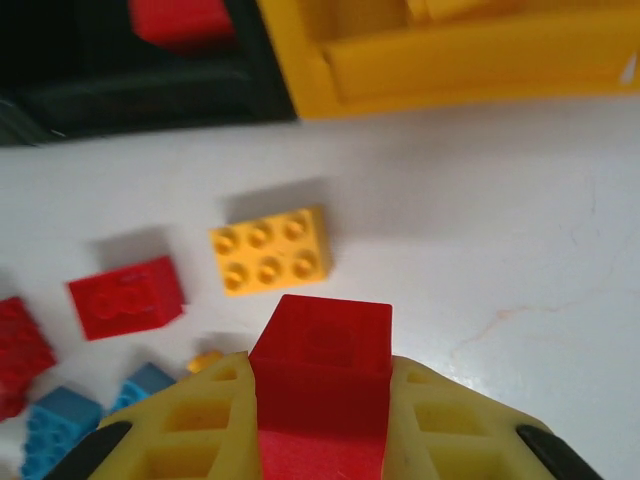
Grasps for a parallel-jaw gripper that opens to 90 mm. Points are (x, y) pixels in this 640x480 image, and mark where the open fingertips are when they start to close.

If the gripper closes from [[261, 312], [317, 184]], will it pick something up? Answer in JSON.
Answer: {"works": true}

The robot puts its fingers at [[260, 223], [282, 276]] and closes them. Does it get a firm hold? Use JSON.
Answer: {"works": false, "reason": "too_narrow"}

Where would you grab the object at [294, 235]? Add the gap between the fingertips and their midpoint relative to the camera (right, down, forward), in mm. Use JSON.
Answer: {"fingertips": [[262, 191], [290, 303]], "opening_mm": 54, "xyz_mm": [-19, 4, 182]}

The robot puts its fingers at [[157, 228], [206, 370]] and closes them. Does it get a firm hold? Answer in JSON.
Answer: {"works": false, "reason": "blocked"}

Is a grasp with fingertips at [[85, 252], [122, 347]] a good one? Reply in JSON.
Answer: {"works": true}

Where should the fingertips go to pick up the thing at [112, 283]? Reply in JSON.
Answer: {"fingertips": [[120, 243], [153, 340]]}

